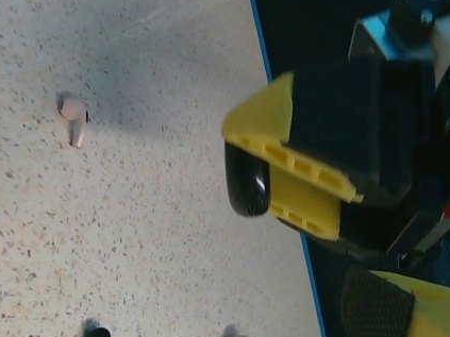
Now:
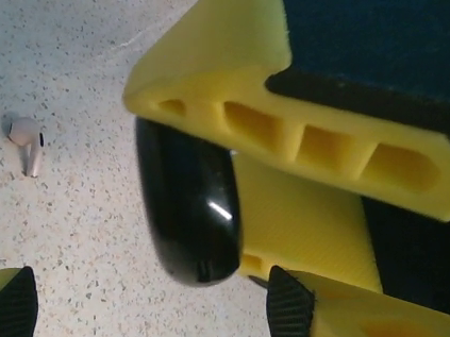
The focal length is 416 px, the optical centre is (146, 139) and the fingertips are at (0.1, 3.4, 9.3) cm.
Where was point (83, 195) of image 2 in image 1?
[114, 165]
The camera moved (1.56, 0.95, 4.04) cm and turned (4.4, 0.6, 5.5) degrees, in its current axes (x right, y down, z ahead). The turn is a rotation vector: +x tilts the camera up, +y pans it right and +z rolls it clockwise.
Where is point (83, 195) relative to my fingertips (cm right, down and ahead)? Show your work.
Same point in image 1: (114, 165)
Lens distortion: small
Without the rotation = (114, 165) rotated by (-4.4, -0.6, -5.5) degrees = (114, 200)
Disparity in x = 114 - 83 = 31 px
Pixels from centre = 114 - 146 = -32 px
Depth = (focal length * move right - pixels from centre * move ahead) / disparity = (416 * 1.56 - (-32) * 4.04) / 31 = (648.96 - (-129.28)) / 31 = 778.24 / 31 = 25.1 cm
Right of the camera = (x - centre x) * depth / focal length = (83 - 146) * 25.1 / 416 = -3.8 cm
Down from the camera = (y - centre y) * depth / focal length = (195 - 139) * 25.1 / 416 = 3.4 cm
Offset = (right, down, depth) - fingertips = (-3.8, 3.4, 25.1) - (0.1, 3.4, 9.3) = (-3.9, 0.0, 15.8) cm
Between the fingers? no
